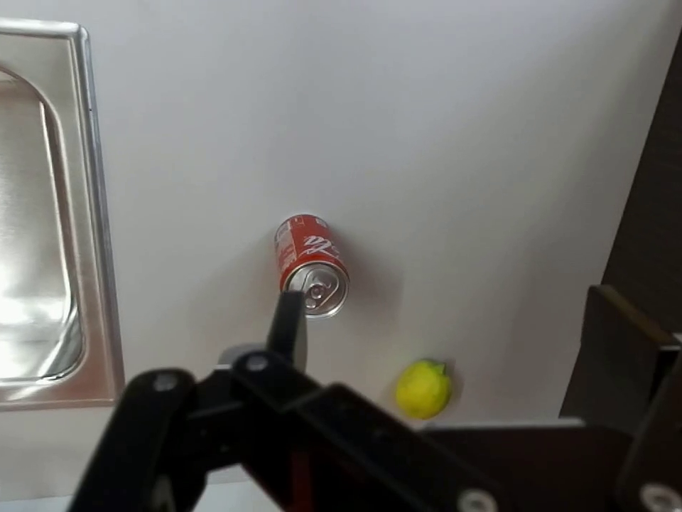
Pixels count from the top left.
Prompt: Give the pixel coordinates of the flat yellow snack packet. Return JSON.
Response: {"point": null}

Prompt: Point to a red can, then give the depth in cm. Return JSON.
Response: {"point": [308, 245], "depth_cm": 42.6}

Prompt: Where along the depth axis is the spot at pixel (271, 198), counting from the camera? (in cm) Return JSON.
Response: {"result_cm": 47.7}

